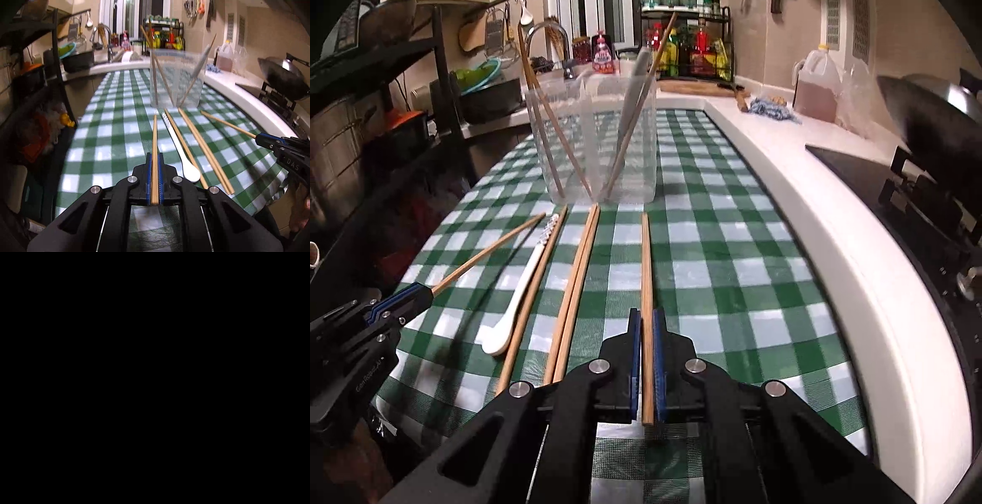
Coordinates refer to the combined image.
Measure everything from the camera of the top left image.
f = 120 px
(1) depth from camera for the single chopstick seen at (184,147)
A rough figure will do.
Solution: 21 cm
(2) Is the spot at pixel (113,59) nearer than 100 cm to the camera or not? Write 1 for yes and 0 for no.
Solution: 1
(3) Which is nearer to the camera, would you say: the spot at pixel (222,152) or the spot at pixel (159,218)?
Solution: The spot at pixel (159,218)
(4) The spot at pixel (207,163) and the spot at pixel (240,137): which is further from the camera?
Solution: The spot at pixel (240,137)
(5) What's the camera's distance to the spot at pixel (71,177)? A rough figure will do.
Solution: 15 cm
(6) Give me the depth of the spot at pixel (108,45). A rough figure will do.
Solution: 86 cm
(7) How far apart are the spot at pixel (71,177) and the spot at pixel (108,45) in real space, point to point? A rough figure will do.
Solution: 114 cm
